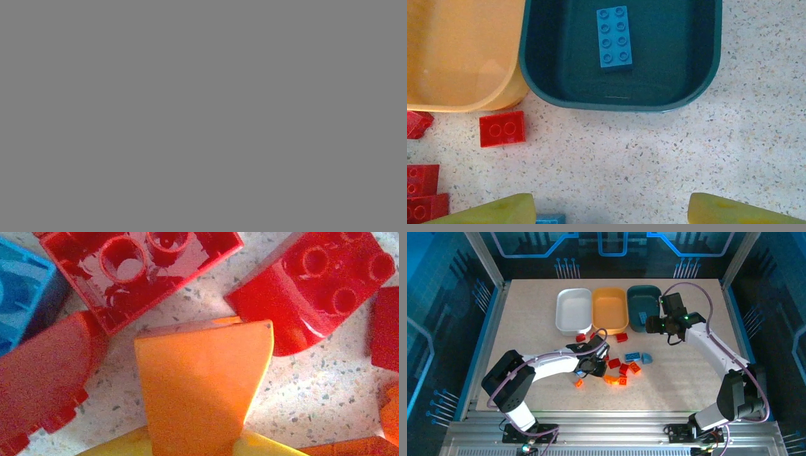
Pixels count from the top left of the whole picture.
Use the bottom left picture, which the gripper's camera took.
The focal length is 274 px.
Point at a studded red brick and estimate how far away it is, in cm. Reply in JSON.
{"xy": [313, 280], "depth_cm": 8.8}
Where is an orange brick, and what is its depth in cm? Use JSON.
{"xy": [201, 399], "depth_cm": 7.6}
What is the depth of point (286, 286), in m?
0.09
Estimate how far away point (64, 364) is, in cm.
6.8
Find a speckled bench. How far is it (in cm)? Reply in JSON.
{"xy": [302, 392], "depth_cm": 11.3}
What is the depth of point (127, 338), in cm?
10.1
